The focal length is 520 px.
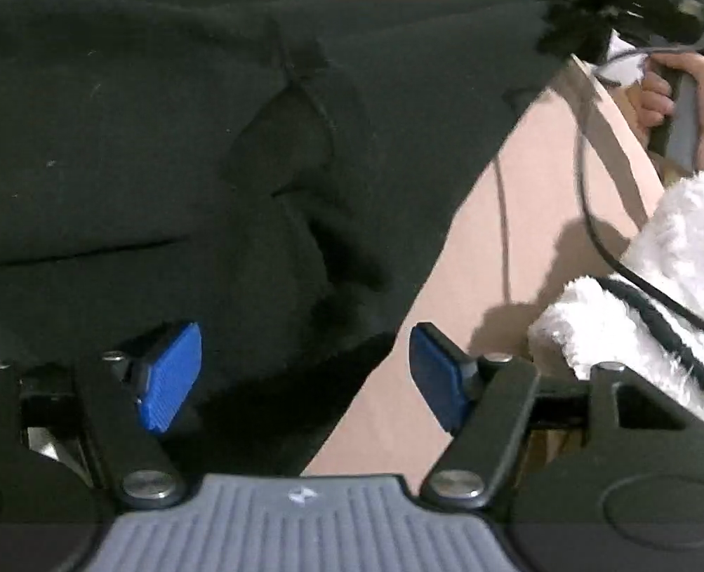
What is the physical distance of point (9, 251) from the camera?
122mm

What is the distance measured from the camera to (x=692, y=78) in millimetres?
335

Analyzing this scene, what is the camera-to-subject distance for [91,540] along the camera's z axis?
51 mm

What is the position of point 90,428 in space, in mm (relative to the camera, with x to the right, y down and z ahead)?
(-40, 23, 73)

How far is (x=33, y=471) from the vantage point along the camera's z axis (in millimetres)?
60

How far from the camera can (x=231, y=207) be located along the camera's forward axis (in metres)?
0.172

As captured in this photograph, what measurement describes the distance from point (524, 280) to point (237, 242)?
14.7cm

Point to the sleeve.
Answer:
(434, 72)

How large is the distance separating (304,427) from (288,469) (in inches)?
0.59

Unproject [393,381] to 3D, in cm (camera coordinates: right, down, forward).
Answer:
(1.5, 3.5, 18.9)

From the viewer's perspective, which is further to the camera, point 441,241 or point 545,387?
point 441,241

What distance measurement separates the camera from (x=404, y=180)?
22.3 cm

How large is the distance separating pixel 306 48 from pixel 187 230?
0.360 feet

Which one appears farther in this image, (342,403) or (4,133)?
(342,403)

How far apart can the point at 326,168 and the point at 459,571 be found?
16.6cm

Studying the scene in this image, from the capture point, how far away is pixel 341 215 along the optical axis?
19.6cm

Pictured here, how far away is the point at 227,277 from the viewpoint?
165mm

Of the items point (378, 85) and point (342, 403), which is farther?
point (378, 85)
